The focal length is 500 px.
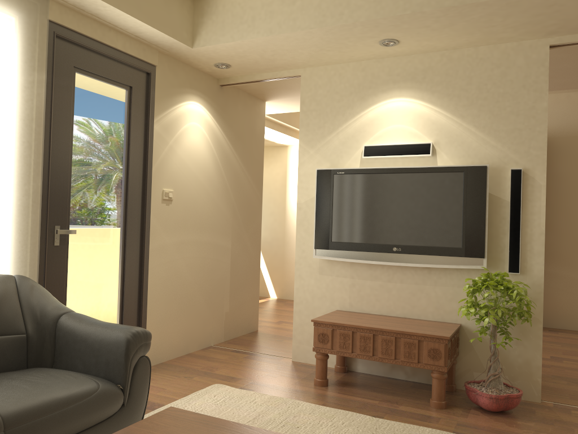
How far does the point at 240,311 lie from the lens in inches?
210

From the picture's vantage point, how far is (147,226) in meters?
4.05

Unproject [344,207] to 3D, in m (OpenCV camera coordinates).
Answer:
(0.46, -0.08, 4.13)

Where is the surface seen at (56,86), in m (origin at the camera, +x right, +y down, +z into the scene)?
(-1.53, -0.86, 3.30)

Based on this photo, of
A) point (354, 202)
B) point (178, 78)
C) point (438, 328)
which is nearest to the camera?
point (438, 328)

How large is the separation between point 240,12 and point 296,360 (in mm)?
2924

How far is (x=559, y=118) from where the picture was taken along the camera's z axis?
21.0 ft

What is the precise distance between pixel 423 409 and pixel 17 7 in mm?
3600

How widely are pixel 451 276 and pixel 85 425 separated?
2.73 meters

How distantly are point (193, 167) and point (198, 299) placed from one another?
1230mm

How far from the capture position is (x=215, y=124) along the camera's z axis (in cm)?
487

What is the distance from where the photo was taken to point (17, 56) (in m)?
3.01

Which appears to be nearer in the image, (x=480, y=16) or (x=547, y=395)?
(x=480, y=16)

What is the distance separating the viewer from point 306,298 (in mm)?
4389

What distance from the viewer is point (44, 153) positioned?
3207mm

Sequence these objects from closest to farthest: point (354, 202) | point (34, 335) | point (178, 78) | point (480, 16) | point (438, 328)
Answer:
1. point (34, 335)
2. point (480, 16)
3. point (438, 328)
4. point (354, 202)
5. point (178, 78)

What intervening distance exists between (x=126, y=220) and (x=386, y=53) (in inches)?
96.7

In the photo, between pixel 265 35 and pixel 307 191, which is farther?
pixel 307 191

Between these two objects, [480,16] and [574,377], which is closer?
[480,16]

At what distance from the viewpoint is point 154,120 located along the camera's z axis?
4.11 metres

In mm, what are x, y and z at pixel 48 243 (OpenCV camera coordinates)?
(-1572, 176, 3277)

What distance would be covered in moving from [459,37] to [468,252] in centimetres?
156

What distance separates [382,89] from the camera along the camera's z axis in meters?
4.13
